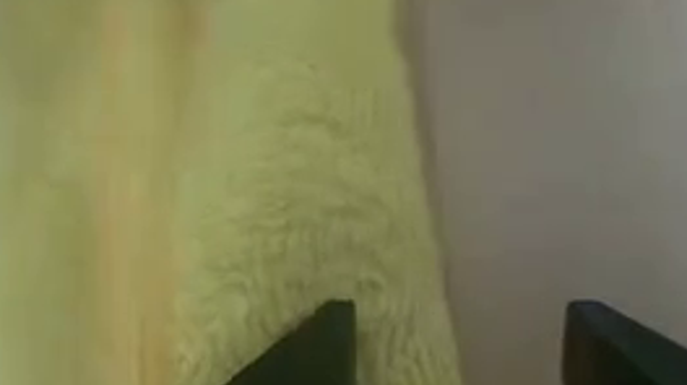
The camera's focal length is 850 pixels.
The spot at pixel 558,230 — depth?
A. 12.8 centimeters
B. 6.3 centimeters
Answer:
A. 12.8 centimeters
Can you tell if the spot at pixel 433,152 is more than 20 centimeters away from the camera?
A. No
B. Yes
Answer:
A. No
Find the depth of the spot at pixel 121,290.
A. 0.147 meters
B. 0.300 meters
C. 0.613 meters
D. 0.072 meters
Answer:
A. 0.147 meters
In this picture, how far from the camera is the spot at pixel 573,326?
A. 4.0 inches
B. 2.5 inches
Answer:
A. 4.0 inches
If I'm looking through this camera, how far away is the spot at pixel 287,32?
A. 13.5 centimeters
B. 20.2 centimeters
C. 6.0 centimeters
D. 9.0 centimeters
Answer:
A. 13.5 centimeters
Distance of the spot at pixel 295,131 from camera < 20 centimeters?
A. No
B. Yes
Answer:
B. Yes
